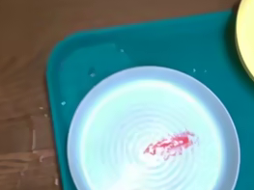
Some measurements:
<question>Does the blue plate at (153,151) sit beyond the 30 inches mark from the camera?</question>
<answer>No</answer>
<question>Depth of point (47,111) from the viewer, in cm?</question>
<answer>About 36.0 centimeters</answer>
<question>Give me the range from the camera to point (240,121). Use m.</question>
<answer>About 0.382 meters</answer>
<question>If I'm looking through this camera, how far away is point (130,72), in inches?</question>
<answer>About 14.3 inches</answer>
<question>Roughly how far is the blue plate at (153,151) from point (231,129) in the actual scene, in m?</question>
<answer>About 0.089 meters</answer>
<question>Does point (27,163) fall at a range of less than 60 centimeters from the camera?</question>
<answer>Yes</answer>
